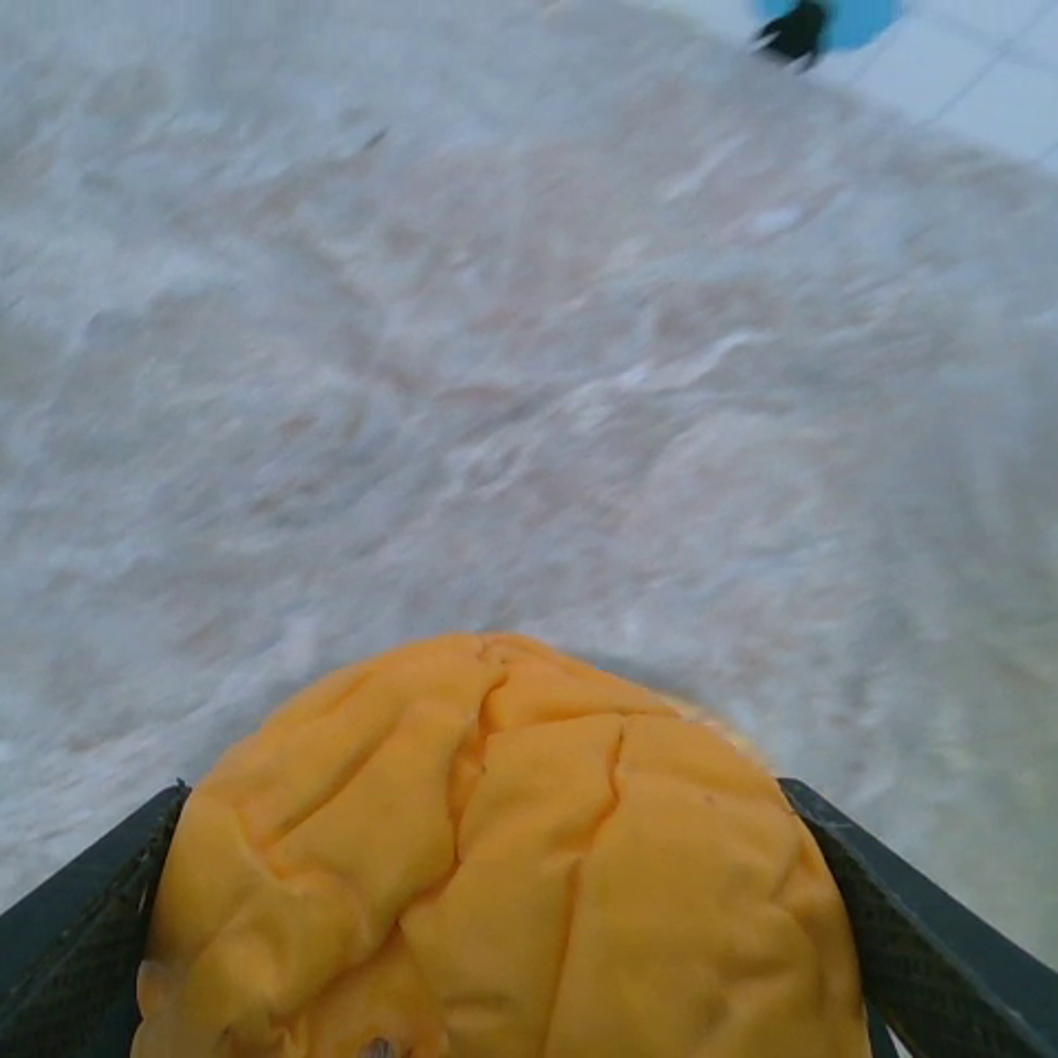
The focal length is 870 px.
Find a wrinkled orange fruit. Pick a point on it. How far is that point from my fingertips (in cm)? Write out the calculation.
Where the fingertips would meet: pixel (481, 830), depth ≈ 9.6 cm
Wrinkled orange fruit: pixel (479, 849), depth ≈ 7.7 cm
Forward = object depth − fingertip depth = 7.7 − 9.6 = -1.9 cm
Right of the fingertips ≈ 0.0 cm
Down from the fingertips ≈ -0.5 cm
Distance = √(forward² + right² + down²) = √((-1.9)² + 0.0² + (-0.5)²) = 2.0 cm
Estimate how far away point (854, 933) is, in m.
0.06
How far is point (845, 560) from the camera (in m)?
0.35
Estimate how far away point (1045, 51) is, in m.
0.47
